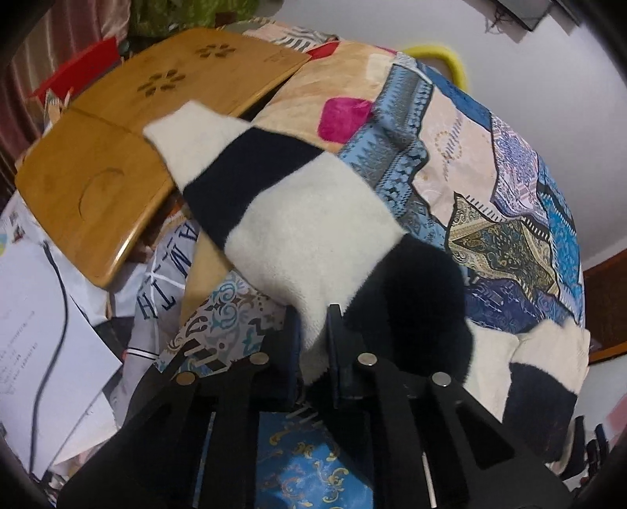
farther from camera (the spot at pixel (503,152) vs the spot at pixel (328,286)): The spot at pixel (503,152)
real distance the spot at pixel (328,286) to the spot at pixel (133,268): 21.8 centimetres
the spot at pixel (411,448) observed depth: 4.0 centimetres
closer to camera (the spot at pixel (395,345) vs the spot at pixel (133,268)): The spot at pixel (395,345)
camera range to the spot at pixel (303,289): 12.4 centimetres
